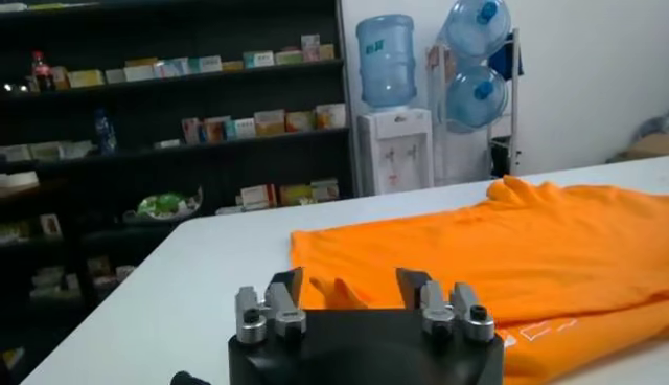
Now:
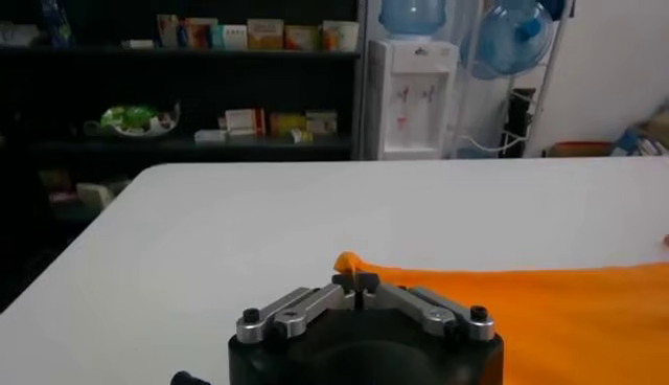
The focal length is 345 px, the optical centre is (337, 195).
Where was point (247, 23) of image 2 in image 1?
[254, 116]
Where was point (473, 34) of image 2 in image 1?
[441, 99]
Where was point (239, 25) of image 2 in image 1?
[248, 118]
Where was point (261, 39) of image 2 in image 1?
[267, 126]
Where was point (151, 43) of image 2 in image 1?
[177, 142]
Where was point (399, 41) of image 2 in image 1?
[381, 113]
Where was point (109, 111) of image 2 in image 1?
[144, 200]
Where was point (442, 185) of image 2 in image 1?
[389, 208]
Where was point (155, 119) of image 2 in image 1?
[182, 203]
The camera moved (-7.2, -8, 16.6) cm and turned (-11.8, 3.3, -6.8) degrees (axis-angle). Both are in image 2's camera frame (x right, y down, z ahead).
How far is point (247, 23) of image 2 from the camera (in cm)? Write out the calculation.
In image 1: (254, 116)
Lens distortion: small
Without the rotation = (254, 116) rotated by (11.8, -3.3, 6.8) degrees = (241, 23)
Disparity in x = 241 - 247 = -6 px, too small to triangulate
Depth by eye ~ 144.7 cm
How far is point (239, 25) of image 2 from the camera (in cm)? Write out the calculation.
In image 1: (248, 118)
Lens distortion: small
Without the rotation = (248, 118) rotated by (11.8, -3.3, 6.8) degrees = (234, 24)
Disparity in x = 234 - 239 = -5 px, too small to triangulate
Depth by eye ~ 145.0 cm
